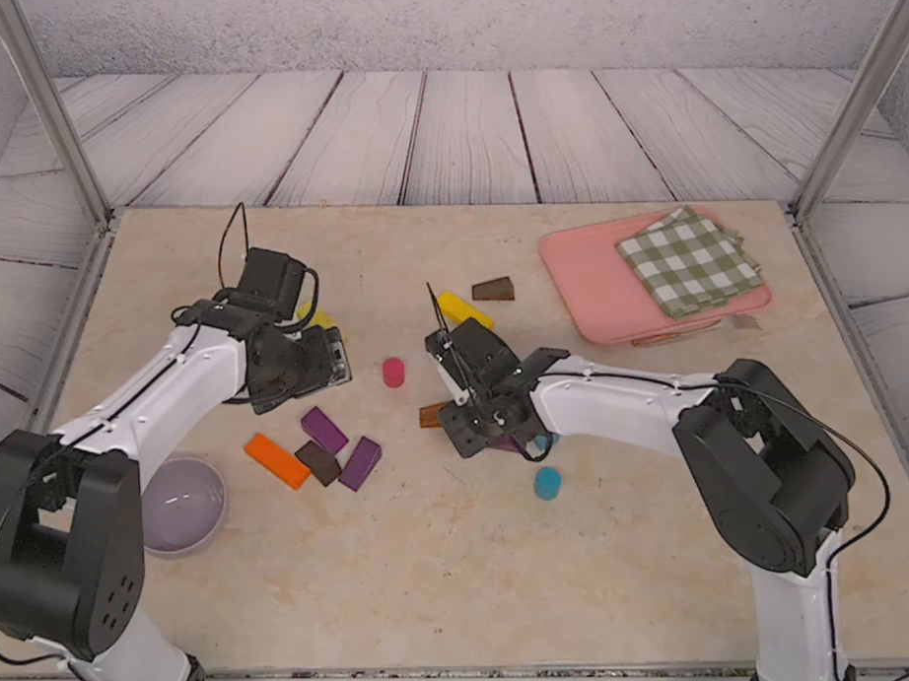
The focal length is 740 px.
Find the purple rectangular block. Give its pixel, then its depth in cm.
(364, 460), 93.6 cm
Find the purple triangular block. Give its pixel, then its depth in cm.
(320, 428), 97.3 cm
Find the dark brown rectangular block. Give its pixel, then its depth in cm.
(321, 465), 93.2 cm
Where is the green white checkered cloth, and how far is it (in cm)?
(691, 264), 113.9 cm
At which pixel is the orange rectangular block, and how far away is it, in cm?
(261, 447), 96.0 cm
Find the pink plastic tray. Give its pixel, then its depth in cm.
(645, 279), 112.5 cm
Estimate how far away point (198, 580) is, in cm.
85.4
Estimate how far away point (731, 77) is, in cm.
109.0
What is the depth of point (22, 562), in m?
0.460
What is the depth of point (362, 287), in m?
1.138
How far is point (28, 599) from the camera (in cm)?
46.3
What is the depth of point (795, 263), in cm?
116.7
